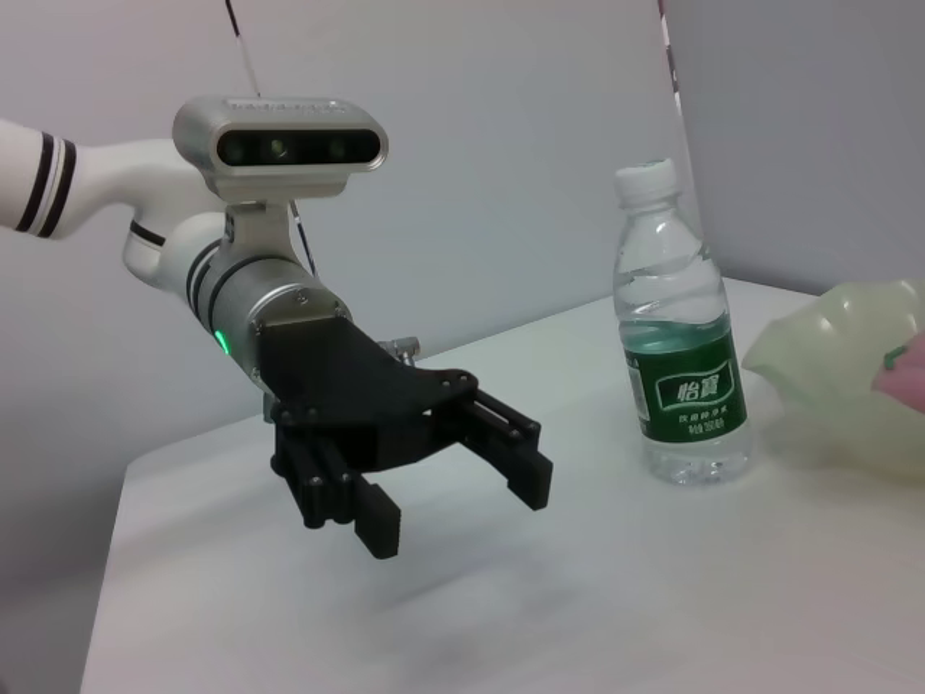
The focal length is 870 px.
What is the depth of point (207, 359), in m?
0.832
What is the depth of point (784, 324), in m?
0.541
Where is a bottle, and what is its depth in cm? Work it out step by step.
Position in the image: (669, 292)
Endpoints: (646, 164), (703, 482)
Size in pixels = sqrt((703 - 646)^2 + (482 - 164)^2) = 323 px
Actual size ≈ 17.5 cm
Depth = focal length * actual size / size in pixels = 870 * 17.5 / 323 = 47.1 cm
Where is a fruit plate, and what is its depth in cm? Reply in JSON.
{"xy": [820, 354], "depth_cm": 53.7}
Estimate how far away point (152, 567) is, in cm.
57.2
